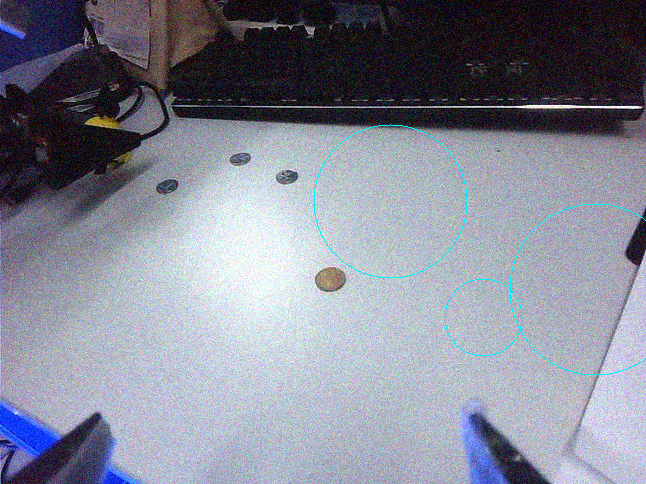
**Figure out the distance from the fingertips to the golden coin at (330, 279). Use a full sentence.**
The separation between the fingertips and the golden coin at (330, 279) measures 20.6 cm.

